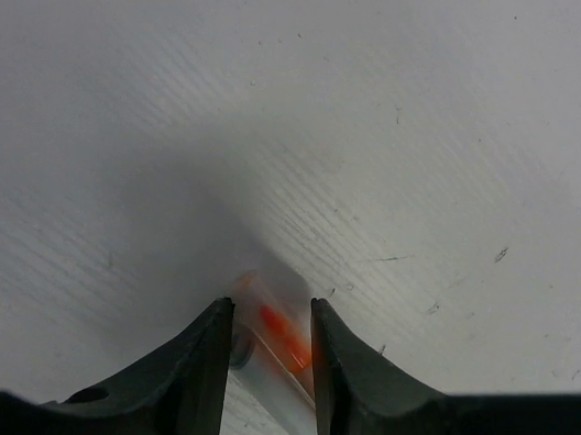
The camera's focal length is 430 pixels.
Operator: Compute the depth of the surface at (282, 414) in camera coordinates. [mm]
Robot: ~159 mm.
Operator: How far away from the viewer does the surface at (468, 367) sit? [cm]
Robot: ~17.2 cm.
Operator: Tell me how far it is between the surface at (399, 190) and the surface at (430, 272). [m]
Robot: ~0.035 m.
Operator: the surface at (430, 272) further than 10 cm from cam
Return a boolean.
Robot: True
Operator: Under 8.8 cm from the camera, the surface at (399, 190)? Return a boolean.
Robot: False
